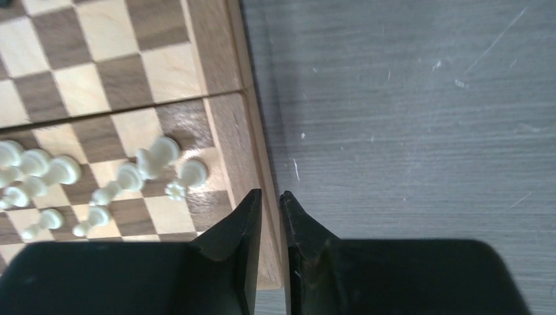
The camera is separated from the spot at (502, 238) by 190mm.
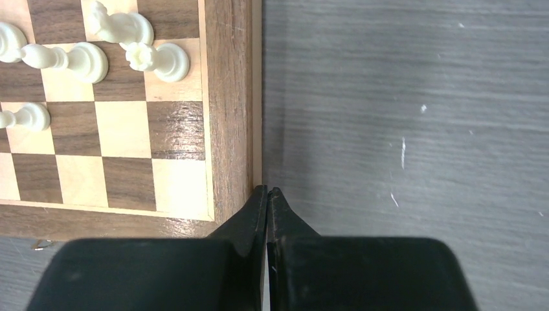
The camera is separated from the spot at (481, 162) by 144mm.
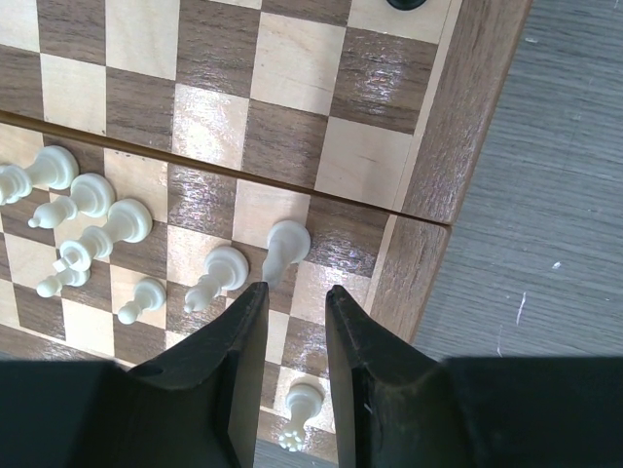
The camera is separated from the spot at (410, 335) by 180mm.
